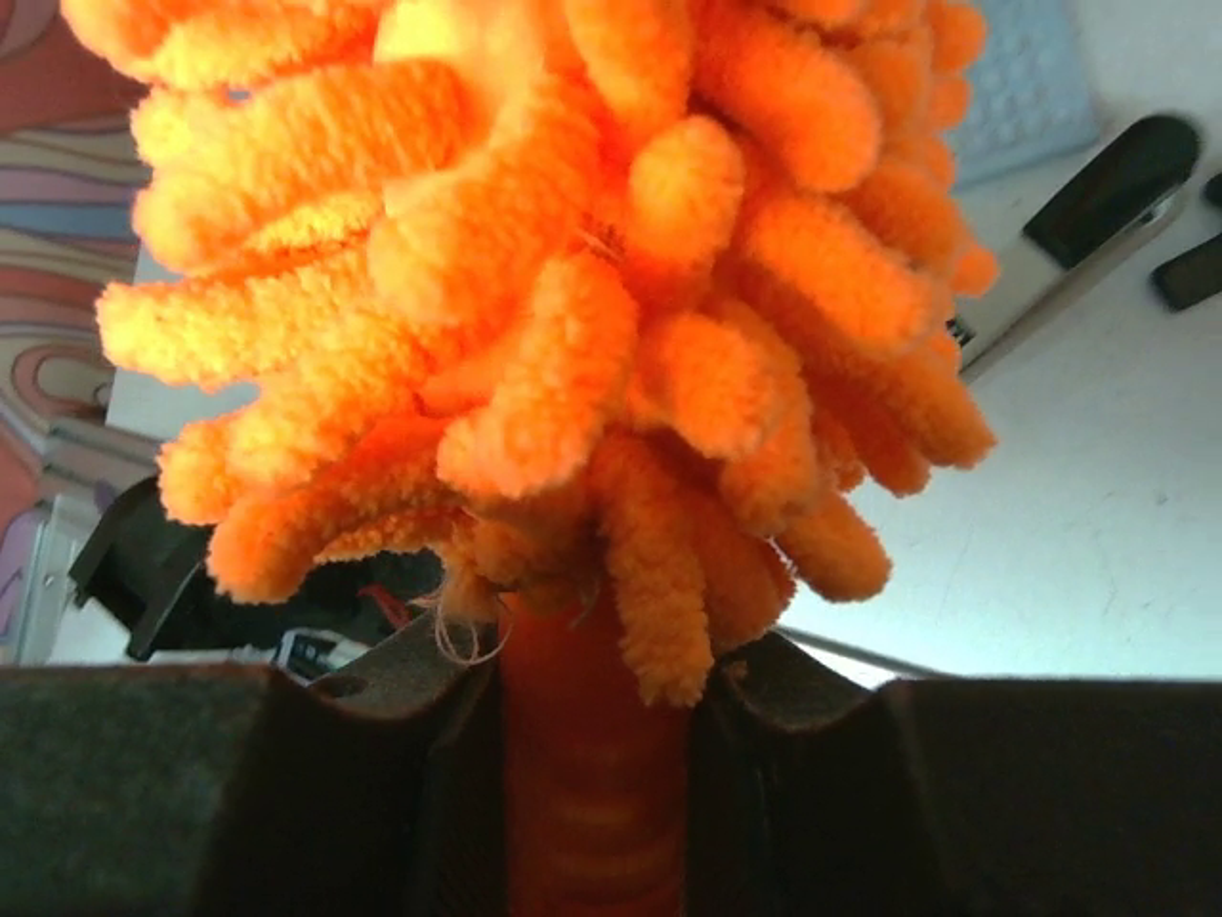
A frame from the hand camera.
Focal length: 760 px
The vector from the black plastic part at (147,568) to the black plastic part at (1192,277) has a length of 478 millimeters.
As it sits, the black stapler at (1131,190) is 62 millimeters tall.
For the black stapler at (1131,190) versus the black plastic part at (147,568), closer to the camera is the black stapler.
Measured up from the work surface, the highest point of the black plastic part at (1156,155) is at 62 millimeters.
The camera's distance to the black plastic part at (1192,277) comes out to 315 millimeters.
